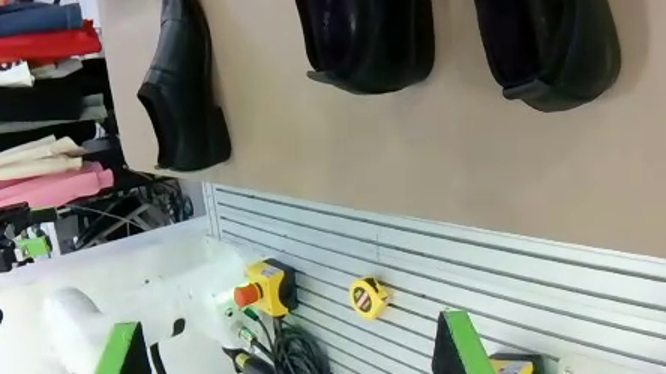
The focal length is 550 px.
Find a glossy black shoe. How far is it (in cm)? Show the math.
Pixel: (177, 95)
Edges: (144, 81), (210, 68)
Apparent size = √((210 - 144)² + (81 - 68)²) = 67 px
Physical size ≈ 9.1 cm
Distance from the camera = focal length × physical size / apparent size = 550 × 9.1 / 67 = 74.7 cm
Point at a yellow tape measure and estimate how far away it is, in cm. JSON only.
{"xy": [366, 293], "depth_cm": 75.9}
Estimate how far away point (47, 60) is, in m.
1.805
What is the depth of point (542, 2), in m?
0.313
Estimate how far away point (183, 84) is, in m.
0.698
